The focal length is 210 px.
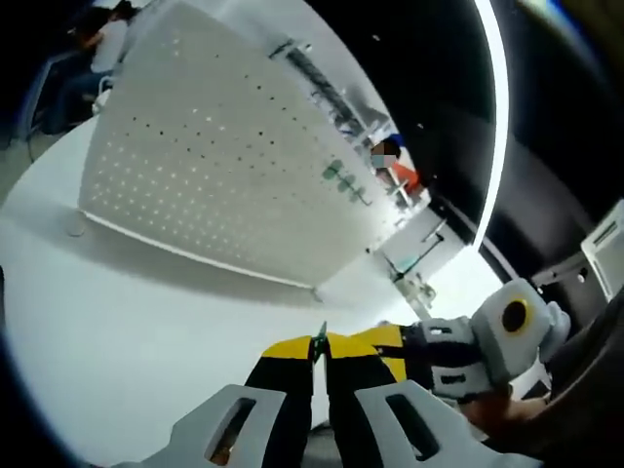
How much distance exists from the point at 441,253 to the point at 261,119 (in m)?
5.905

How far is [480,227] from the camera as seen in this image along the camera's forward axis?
3274 millimetres

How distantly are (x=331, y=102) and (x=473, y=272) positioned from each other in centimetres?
524.4

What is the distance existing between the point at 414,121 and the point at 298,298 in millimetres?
3369

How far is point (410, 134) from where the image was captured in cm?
311.8

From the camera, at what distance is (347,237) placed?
559mm

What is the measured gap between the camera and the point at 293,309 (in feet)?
1.716

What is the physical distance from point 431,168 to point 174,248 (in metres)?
4.500

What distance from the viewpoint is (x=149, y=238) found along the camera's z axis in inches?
11.74

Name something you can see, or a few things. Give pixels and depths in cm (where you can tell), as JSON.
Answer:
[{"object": "white table", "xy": [127, 322]}, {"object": "white perforated mounting plate", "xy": [214, 166], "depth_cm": 27.7}]

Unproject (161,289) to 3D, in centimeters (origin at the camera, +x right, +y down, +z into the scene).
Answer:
(-25.8, 8.6, 27.0)

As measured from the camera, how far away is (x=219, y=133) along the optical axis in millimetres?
245

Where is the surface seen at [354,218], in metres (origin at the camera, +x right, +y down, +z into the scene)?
(0.098, -0.048, 0.511)

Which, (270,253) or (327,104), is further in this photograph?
(327,104)

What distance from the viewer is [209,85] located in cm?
18.7

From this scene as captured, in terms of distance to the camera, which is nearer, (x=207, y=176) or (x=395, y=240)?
(x=207, y=176)

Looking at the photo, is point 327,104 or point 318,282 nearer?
point 318,282

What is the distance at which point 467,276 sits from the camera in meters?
4.374
